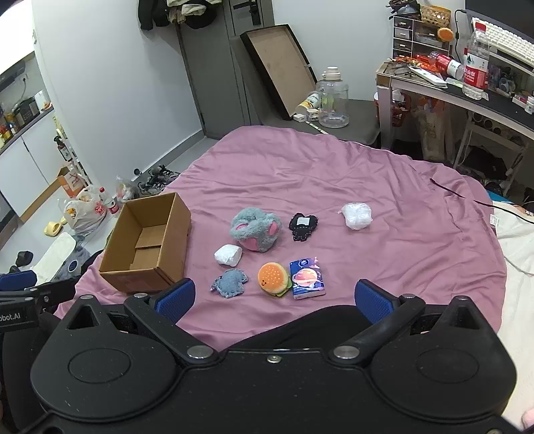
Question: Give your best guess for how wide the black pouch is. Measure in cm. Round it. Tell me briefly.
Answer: 5 centimeters wide.

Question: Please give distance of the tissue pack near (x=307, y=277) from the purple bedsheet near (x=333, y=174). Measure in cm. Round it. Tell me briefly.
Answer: I get 32 centimeters.

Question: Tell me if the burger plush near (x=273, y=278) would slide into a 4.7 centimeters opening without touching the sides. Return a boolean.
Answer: False

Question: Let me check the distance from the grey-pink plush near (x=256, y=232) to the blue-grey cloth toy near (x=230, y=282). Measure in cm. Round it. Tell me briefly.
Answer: About 10 centimeters.

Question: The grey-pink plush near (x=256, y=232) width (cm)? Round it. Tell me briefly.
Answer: 9 centimeters or so.

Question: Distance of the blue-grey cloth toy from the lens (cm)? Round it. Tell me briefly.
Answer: The blue-grey cloth toy sits about 42 centimeters away.

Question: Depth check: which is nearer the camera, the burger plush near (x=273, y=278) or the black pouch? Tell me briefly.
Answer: Should be the burger plush.

